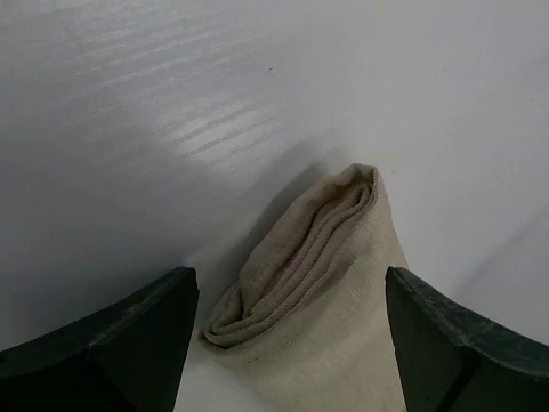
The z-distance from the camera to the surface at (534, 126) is 28 cm.
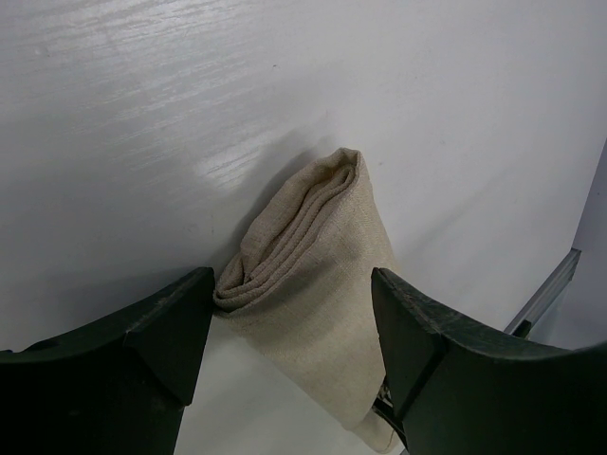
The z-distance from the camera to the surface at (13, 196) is 10 cm.
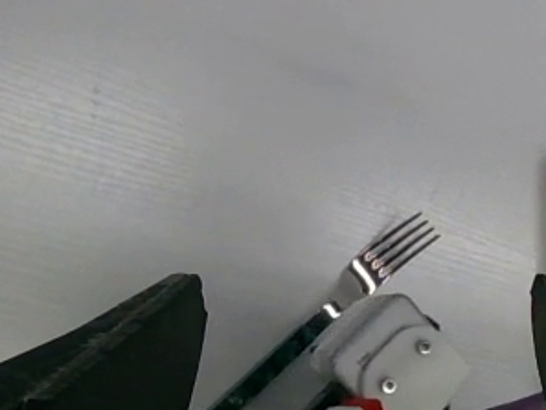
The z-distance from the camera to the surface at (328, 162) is 45 cm.
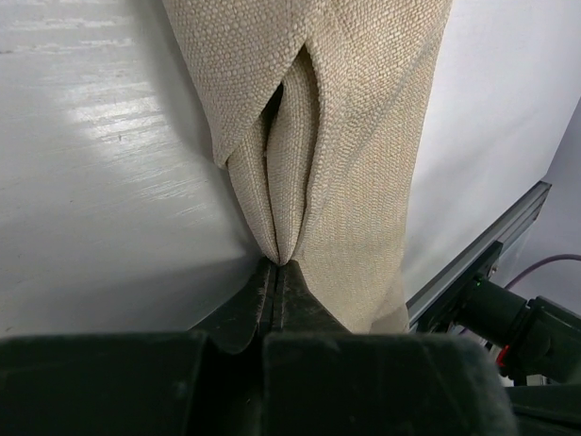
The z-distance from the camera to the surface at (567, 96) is 43 cm.
